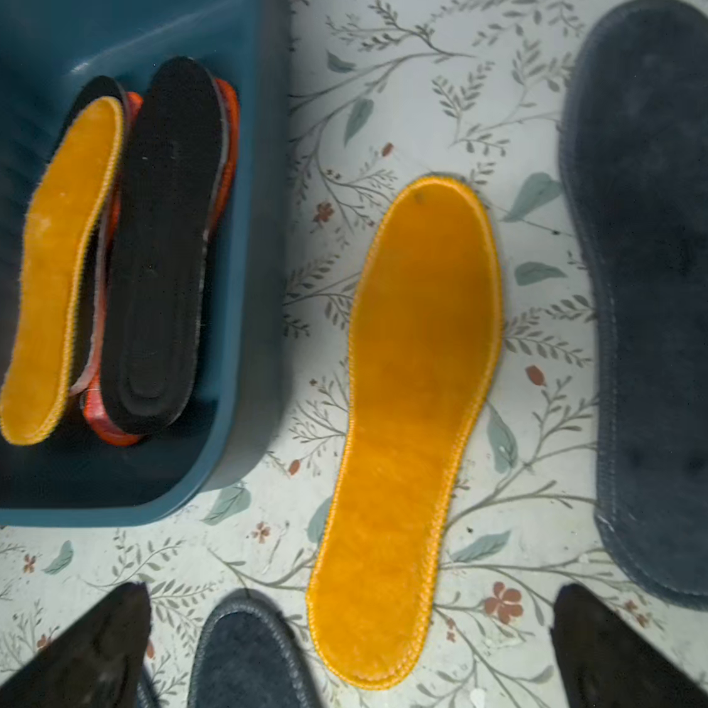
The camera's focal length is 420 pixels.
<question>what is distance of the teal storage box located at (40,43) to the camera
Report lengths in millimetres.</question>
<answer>328 millimetres</answer>
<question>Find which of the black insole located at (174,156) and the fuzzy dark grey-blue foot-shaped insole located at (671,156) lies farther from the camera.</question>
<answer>the black insole</answer>
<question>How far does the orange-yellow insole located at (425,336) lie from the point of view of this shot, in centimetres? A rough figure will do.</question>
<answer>22 centimetres</answer>
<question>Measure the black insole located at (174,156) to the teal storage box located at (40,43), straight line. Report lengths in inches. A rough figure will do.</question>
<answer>7 inches</answer>
